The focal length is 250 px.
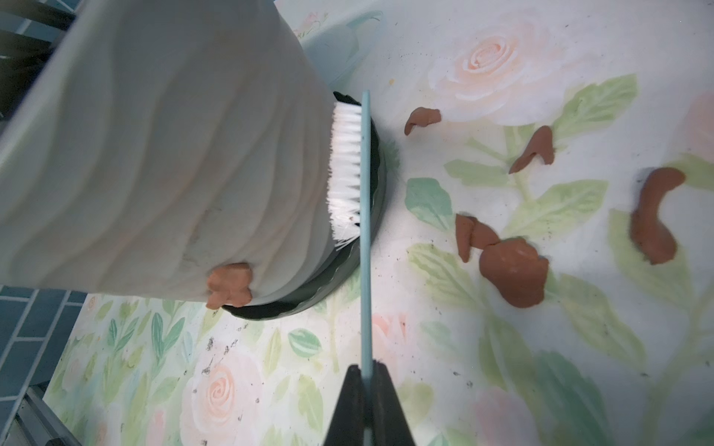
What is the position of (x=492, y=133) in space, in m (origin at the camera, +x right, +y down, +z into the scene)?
(0.099, -0.067, 0.186)

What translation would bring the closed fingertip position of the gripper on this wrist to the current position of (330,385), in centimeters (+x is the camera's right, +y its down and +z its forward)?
(-2.2, 5.6, 8.9)

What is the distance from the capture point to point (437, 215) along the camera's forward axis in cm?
18.6

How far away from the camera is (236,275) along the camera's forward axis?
0.146 metres

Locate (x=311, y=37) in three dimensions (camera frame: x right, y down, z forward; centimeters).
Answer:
(-6.9, -26.1, 36.3)

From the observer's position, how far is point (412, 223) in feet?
0.637

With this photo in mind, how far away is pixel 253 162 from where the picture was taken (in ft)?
0.405

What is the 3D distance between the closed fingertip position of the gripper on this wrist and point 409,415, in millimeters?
86

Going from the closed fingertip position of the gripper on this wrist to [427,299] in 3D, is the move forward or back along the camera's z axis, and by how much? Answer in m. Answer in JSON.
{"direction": "forward", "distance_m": 0.075}

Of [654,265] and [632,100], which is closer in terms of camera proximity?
[654,265]

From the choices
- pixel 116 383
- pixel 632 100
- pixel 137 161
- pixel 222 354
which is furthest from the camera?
pixel 116 383

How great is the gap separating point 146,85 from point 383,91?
0.703ft

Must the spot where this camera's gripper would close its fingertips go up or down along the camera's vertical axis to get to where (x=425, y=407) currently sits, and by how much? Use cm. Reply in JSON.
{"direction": "down", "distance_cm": 4.9}

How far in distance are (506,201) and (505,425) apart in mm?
121

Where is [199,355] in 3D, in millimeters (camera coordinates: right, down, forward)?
(-168, 122, 262)

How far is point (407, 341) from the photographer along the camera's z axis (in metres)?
0.169

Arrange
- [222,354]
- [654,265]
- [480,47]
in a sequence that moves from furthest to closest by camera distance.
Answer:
[222,354] > [480,47] > [654,265]

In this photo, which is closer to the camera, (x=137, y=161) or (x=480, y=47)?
(x=137, y=161)

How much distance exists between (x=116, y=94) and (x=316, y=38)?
0.348m

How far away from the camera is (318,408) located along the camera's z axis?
0.183 m

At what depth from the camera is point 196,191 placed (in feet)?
0.367

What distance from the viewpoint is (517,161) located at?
0.168 metres

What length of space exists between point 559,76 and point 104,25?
243 millimetres

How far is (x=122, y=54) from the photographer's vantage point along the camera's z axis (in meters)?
0.076

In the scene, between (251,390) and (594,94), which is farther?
(251,390)

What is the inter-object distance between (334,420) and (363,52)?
33.2 centimetres

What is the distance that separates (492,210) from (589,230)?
0.166 ft
